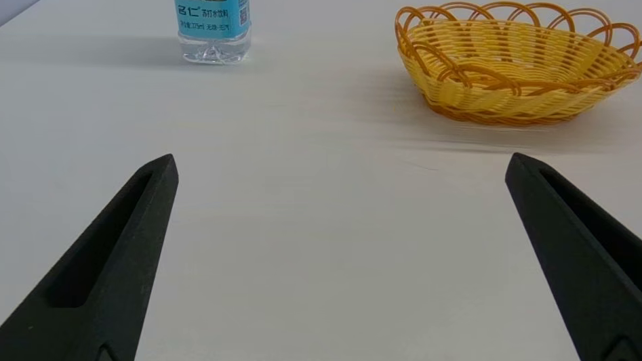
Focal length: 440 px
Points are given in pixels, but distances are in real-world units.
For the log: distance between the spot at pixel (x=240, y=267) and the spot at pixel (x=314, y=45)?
about 27.1 centimetres

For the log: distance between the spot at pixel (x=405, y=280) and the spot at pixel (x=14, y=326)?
about 17.2 centimetres

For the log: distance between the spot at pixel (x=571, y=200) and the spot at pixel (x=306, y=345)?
about 12.3 centimetres

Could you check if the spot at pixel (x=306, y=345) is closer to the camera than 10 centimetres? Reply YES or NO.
NO

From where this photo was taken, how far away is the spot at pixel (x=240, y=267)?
about 21.3 centimetres

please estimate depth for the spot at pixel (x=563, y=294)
about 9.5 centimetres

